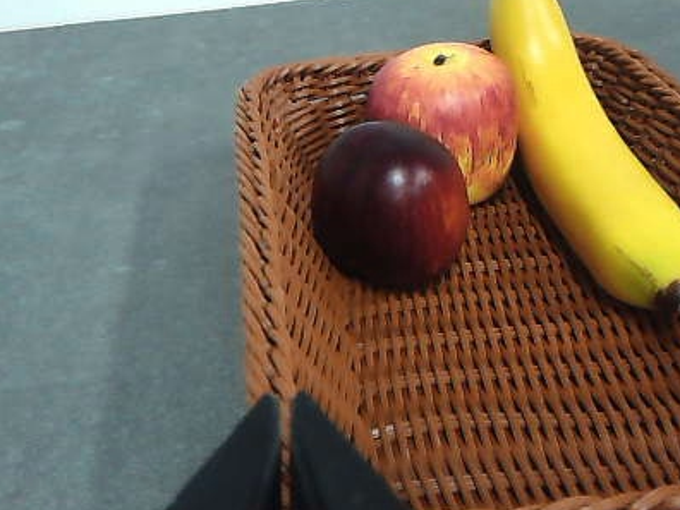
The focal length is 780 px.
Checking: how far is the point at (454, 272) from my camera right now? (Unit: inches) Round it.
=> 13 in
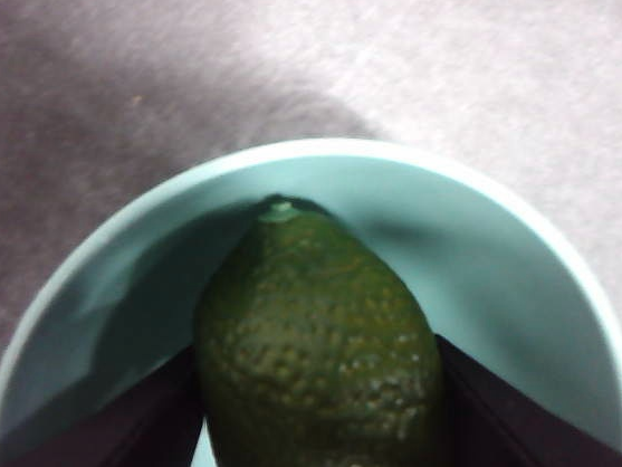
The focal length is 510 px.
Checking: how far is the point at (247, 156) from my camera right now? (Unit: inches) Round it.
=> 3 in
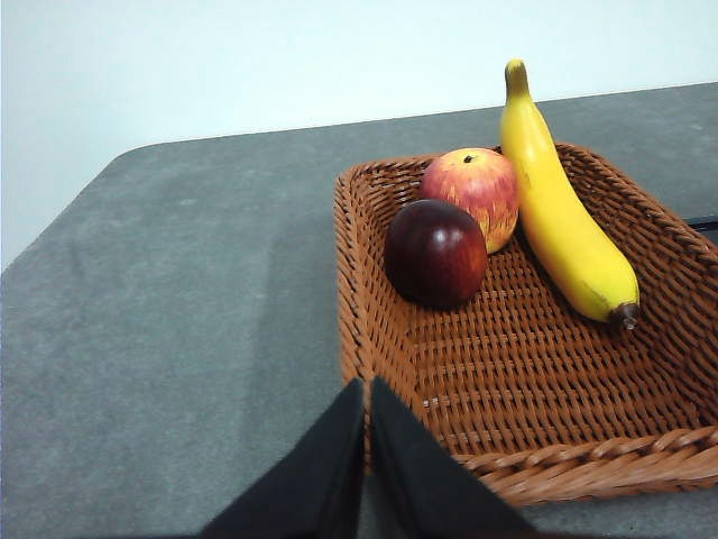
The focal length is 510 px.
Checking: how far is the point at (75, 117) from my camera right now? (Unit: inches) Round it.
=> 26 in
